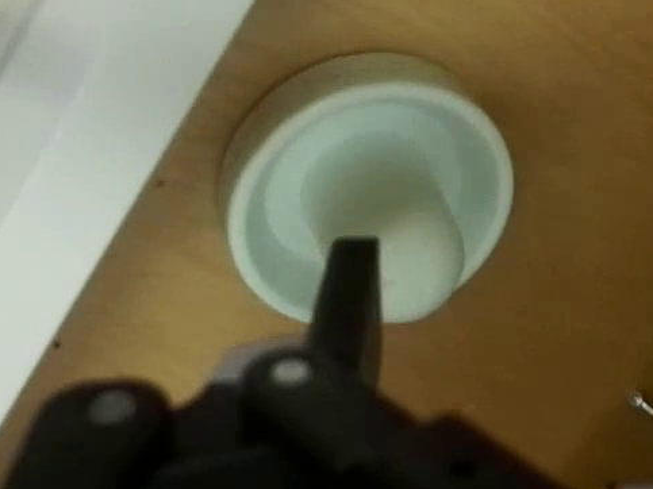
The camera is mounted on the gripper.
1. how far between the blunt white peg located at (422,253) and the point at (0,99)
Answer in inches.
About 5.2 inches
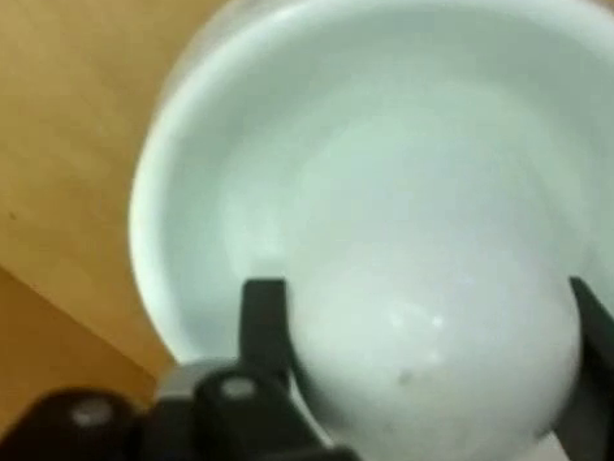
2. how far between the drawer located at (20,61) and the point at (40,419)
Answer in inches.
About 8.5 inches
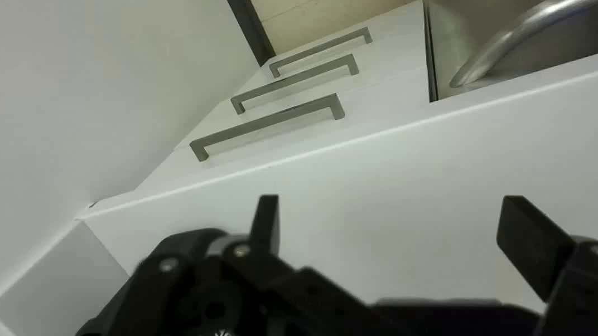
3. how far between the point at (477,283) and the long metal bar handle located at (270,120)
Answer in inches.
About 13.2 inches
